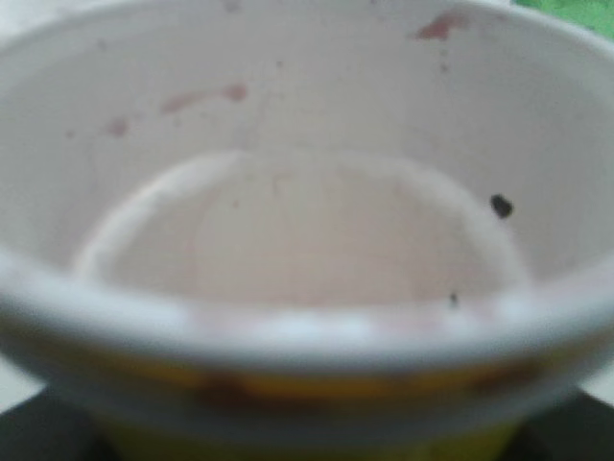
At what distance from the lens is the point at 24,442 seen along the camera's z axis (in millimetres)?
57

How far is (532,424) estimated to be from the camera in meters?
0.06

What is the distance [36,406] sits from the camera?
6.6 centimetres

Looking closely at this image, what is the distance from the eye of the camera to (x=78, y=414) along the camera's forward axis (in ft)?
0.21

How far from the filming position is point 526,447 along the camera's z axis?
0.06 meters

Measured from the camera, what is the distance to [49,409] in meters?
0.07

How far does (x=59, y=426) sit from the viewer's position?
0.201 feet

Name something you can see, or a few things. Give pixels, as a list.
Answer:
- cup (307,240)

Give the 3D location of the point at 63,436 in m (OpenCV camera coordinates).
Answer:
(-0.030, 0.028, 0.059)

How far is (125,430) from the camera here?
62mm
